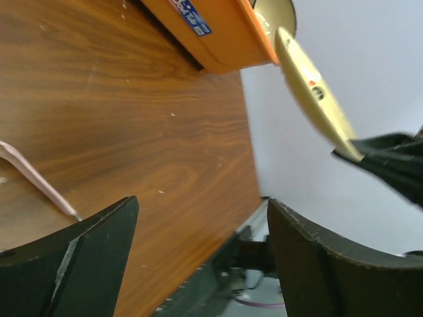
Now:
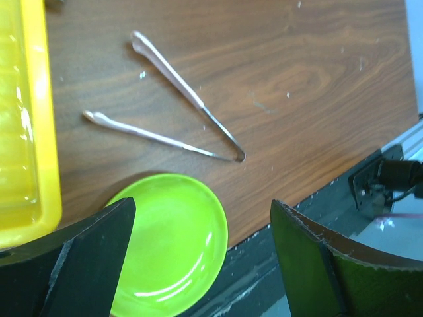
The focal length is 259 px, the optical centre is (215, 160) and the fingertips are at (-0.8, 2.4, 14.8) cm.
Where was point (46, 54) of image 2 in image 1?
out of view
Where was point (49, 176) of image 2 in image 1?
out of view
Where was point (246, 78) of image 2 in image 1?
[122, 178]
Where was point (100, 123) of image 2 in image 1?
out of view
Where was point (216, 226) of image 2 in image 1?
out of view
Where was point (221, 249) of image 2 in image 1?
out of view
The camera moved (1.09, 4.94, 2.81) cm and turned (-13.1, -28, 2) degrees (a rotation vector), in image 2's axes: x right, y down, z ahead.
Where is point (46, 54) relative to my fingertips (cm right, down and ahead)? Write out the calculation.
Match in image 1: out of view, so can't triangulate
Depth ≈ 16.7 cm
Right of the camera ≈ -11.1 cm
Down from the camera ≈ -7.0 cm
Offset = (right, down, depth) − fingertips = (-11.1, -7.0, 16.7) − (-0.8, 2.4, 14.8) = (-10.3, -9.4, 1.9) cm
Between the fingers? no
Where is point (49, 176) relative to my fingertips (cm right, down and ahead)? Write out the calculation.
Match in image 1: out of view, so can't triangulate
Depth ≈ 16.9 cm
Right of the camera ≈ -11.0 cm
Down from the camera ≈ 1.1 cm
Offset = (right, down, depth) − fingertips = (-11.0, 1.1, 16.9) − (-0.8, 2.4, 14.8) = (-10.2, -1.3, 2.1) cm
Between the fingers? no
